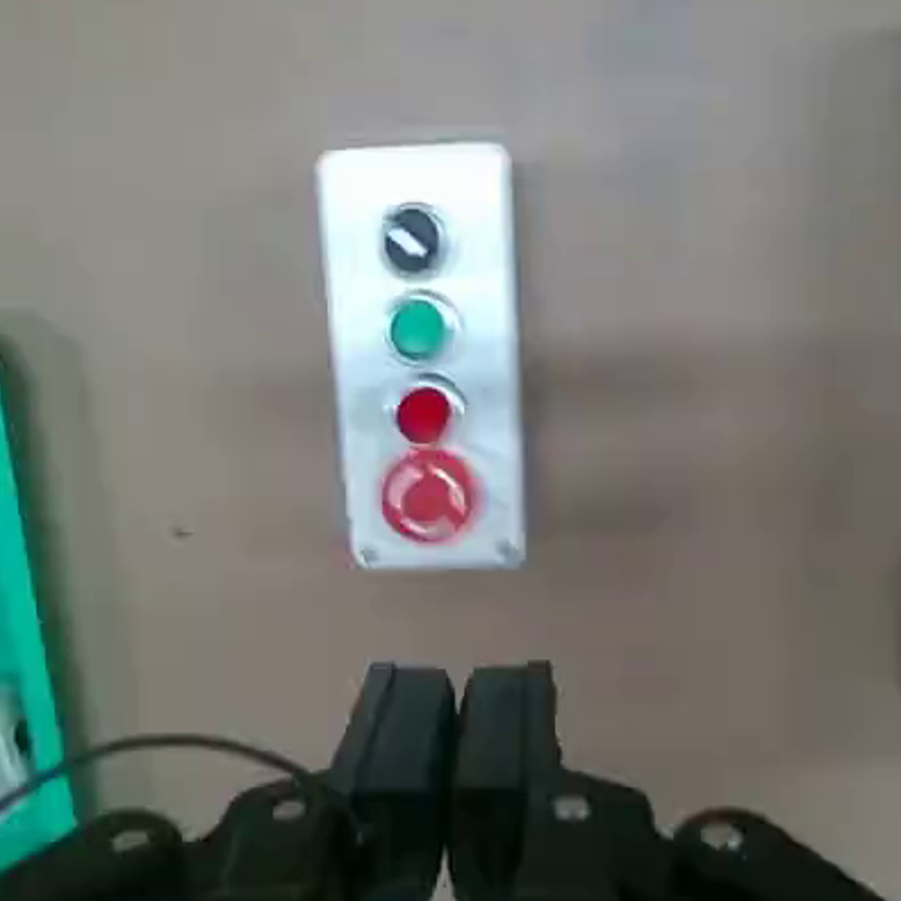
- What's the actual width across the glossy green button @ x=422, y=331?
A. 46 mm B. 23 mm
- B.
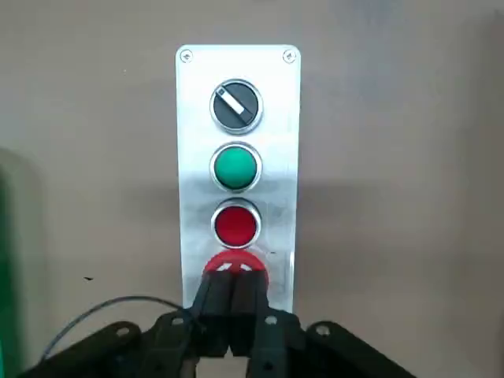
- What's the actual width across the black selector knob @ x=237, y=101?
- 27 mm
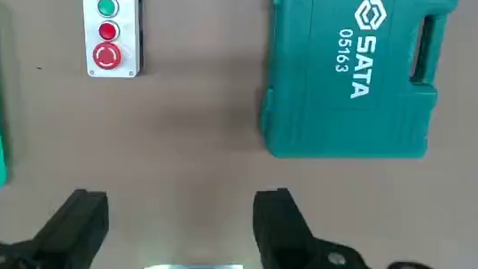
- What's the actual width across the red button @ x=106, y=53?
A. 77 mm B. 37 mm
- B.
